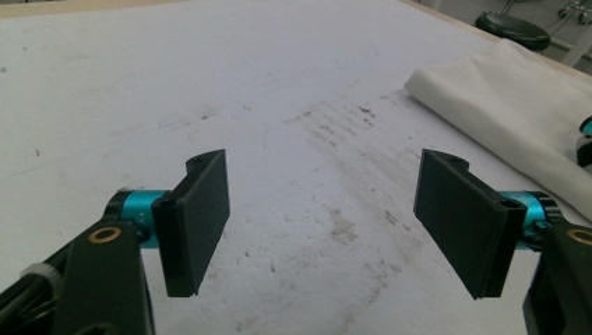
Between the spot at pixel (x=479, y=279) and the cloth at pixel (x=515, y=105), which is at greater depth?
cloth at pixel (x=515, y=105)
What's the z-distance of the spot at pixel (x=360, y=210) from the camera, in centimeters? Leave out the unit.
17.3
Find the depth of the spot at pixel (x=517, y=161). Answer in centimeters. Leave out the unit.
22.0
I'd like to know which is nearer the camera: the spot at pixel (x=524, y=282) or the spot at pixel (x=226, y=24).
spot at pixel (x=524, y=282)
